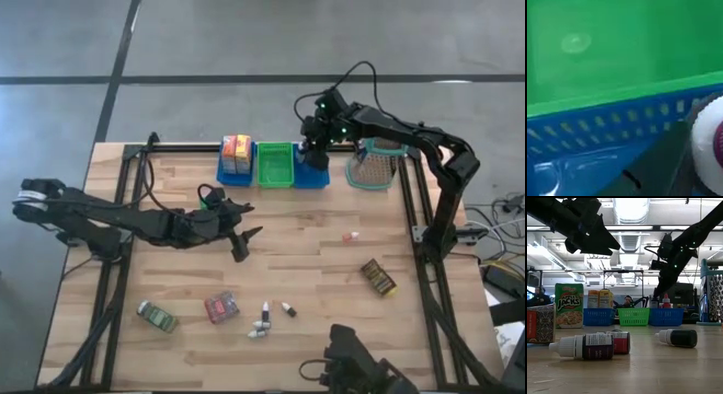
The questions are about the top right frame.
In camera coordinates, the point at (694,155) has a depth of 10 cm.
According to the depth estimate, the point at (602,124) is 18 cm from the camera.
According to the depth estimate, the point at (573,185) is 21 cm from the camera.
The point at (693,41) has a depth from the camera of 22 cm.
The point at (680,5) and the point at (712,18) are 2 cm apart.
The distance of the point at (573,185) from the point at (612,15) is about 10 cm.
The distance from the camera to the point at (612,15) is 23 cm.
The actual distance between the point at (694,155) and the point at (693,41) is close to 13 cm.
